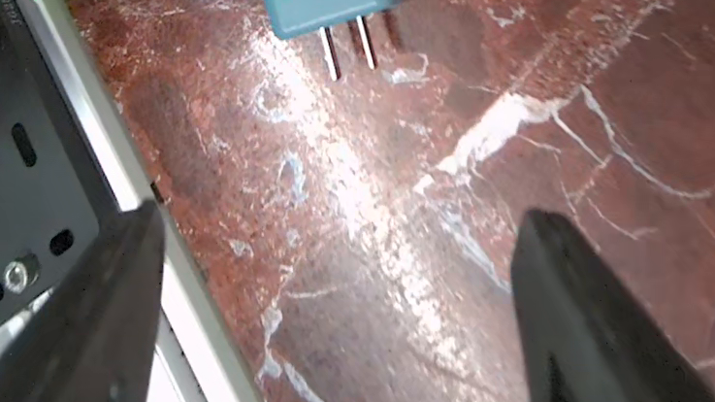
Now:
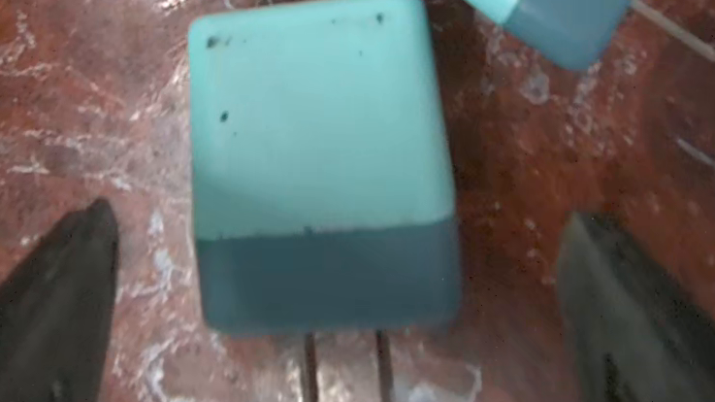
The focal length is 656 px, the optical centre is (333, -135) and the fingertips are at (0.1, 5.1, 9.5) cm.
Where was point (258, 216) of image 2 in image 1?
out of view
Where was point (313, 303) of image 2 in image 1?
[324, 8]
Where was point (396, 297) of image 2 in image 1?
out of view
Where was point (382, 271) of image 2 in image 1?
out of view
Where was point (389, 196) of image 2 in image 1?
out of view
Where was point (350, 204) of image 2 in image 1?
out of view
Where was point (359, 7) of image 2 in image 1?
out of view
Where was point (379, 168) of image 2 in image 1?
out of view
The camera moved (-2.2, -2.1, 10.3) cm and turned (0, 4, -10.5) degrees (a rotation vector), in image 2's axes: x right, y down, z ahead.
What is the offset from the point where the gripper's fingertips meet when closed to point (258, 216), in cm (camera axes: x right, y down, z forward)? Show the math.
Same point in image 1: out of view, so can't triangulate
Depth by eye: about 10.1 cm
Right of the camera: about -1.1 cm
Down from the camera: about 5.0 cm
From the fingertips = (right, down, depth) - fingertips = (-1.1, 5.0, 10.1) - (0.1, 5.1, 9.5) = (-1.2, -0.1, 0.6) cm
If I closed now, would that point be between the fingertips? maybe
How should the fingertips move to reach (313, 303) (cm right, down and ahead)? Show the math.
Same point in image 1: (324, 8)
Lens distortion: small
Without the rotation = (324, 8) rotated by (0, -4, 10.5) degrees = (252, 0)
Shift in y = 0 - 303 = -303 px
Pixels from centre = 0 - (-135) = 135 px
Depth = (focal length * move down - pixels from centre * move ahead) / shift = (656 * (-2.1) - 135 * 10.3) / (-303) = (-1377.6 - 1390.5) / (-303) = -2768.1 / (-303) = 9.1 cm
Right of the camera: about -0.3 cm
Down from the camera: about 5.7 cm
From the fingertips = (right, down, depth) - fingertips = (-0.3, 5.7, 9.1) - (0.1, 5.1, 9.5) = (-0.4, 0.6, -0.4) cm
If I closed now, would that point be between the fingertips? yes
